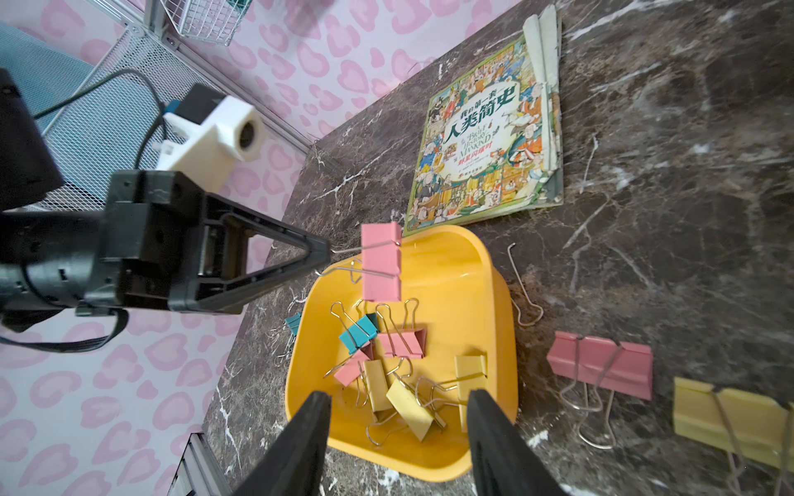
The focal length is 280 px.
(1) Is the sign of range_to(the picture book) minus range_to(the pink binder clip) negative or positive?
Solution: positive
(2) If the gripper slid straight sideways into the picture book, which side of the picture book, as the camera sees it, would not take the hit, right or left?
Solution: right
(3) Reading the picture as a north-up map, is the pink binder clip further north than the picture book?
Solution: no
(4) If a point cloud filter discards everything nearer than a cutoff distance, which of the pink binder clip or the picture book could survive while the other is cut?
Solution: the picture book
